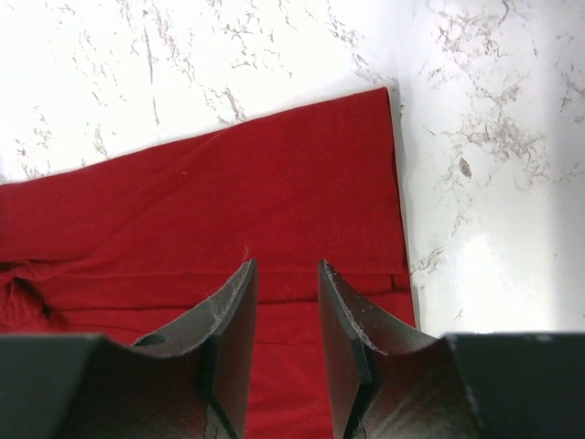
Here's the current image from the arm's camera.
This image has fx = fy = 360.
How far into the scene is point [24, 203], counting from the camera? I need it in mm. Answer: around 372 millimetres
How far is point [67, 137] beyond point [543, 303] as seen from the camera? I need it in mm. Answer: around 138 millimetres
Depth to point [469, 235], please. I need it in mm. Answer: around 228 millimetres
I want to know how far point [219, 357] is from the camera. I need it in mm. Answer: around 72 millimetres
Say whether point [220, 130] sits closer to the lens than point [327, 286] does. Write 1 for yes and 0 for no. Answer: 0
